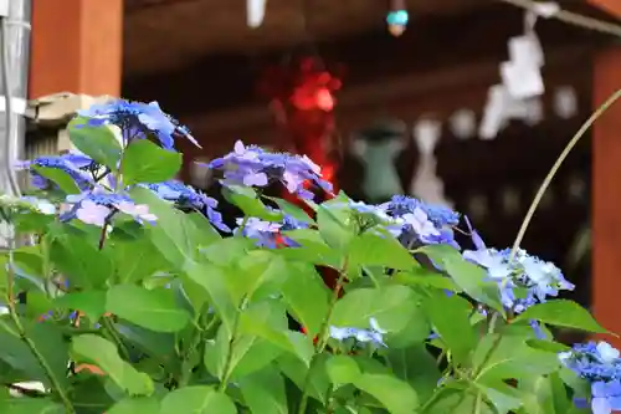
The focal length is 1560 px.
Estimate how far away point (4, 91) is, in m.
2.583
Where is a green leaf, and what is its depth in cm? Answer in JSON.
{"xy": [562, 316], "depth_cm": 170.9}
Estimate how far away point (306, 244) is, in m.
1.712
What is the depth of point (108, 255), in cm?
171.3
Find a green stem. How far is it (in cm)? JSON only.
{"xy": [30, 341], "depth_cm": 165.3}
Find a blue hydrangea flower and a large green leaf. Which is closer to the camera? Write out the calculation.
Blue hydrangea flower: at (268, 169), depth ≈ 190.5 cm
Large green leaf: at (511, 357), depth ≈ 169.0 cm
Compare the depths: 169.0 < 190.5
Closer: large green leaf
